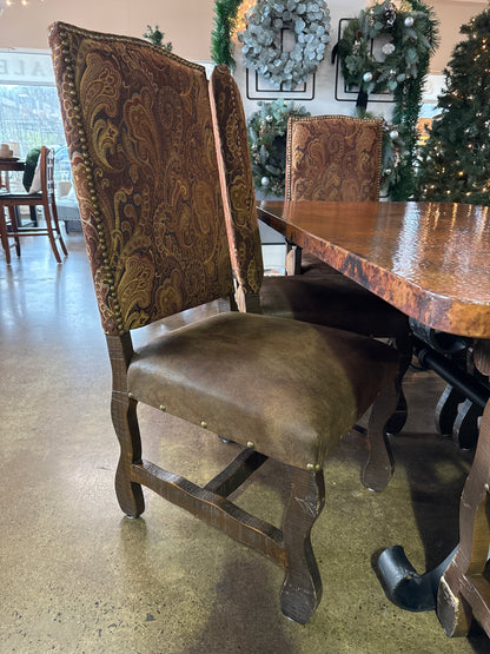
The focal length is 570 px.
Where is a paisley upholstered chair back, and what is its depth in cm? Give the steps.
Location: (141, 176)
Opposite edges: (111, 37), (172, 312)
Apparent span = sqrt((172 - 111)^2 + (312 - 37)^2) = 282 px
Actual span ≈ 62.0 cm
Distance from the camera = focal length * actual span / apparent span = 570 * 62.0 / 282 = 125.3 cm
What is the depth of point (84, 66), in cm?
112.0
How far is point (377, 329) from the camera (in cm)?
168.7
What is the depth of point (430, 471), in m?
1.71
